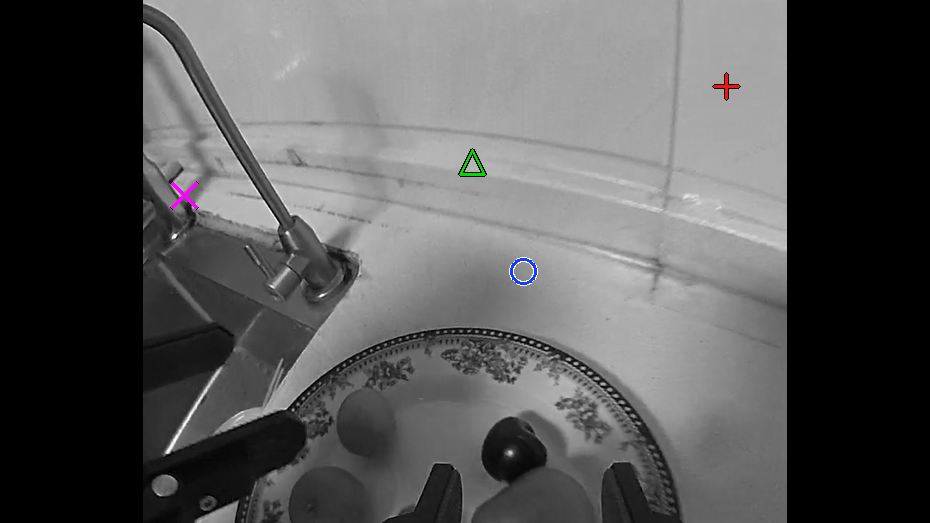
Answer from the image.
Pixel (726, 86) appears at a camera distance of 0.18 meters.
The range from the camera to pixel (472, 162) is 0.30 meters.
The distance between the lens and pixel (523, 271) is 0.29 meters.
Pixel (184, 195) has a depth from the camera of 0.51 meters.
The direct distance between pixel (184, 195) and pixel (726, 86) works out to 0.56 meters.
